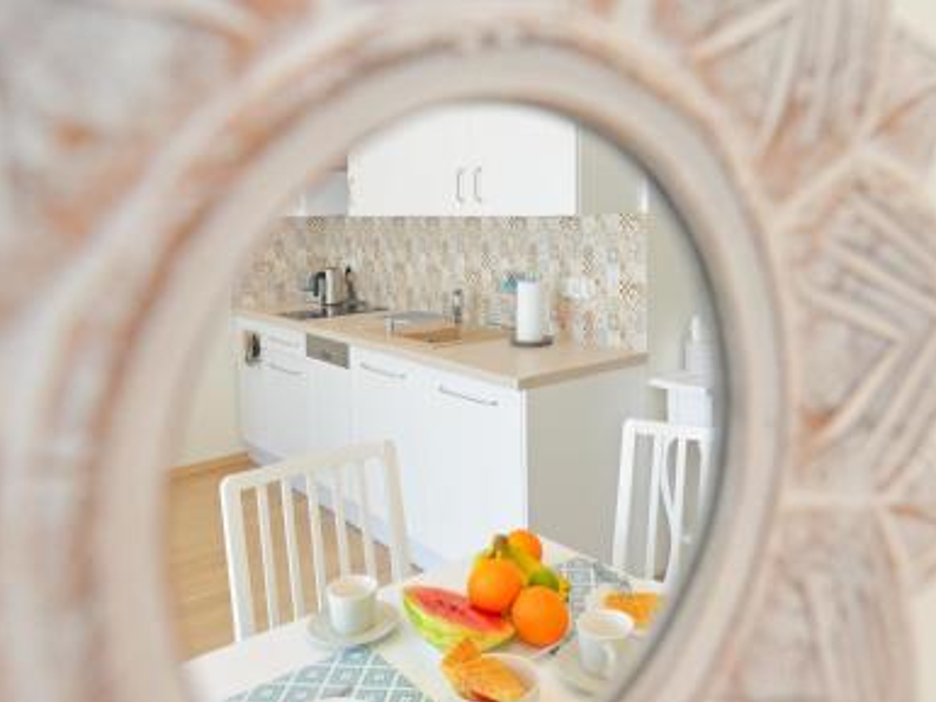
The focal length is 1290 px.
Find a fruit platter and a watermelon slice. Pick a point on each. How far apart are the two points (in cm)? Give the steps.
Fruit platter: pixel (497, 601), depth ≈ 217.4 cm
Watermelon slice: pixel (453, 618), depth ≈ 217.3 cm
Offset across the image ≈ 7.9 cm
Depth offset = 217.4 − 217.3 = 0.1 cm
Total distance = √(offset across the image² + depth offset²) = √(7.9² + 0.1²) = 7.9 cm
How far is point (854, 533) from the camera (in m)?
1.23
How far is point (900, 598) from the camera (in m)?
1.26
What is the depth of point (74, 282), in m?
0.97
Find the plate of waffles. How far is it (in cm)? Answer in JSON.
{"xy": [630, 601], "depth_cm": 221.8}
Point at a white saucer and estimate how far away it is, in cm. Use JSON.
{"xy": [351, 640], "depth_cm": 216.2}
